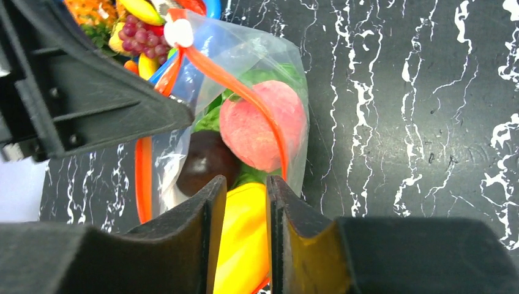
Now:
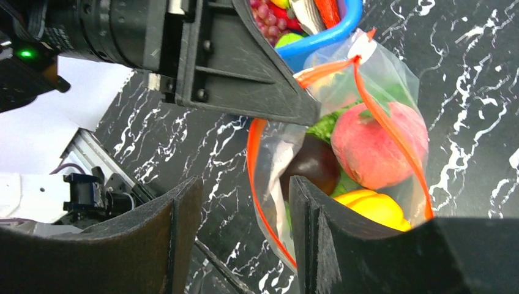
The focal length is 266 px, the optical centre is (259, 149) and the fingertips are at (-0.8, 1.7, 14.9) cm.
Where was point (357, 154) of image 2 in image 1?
[234, 137]
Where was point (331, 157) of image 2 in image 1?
[224, 149]
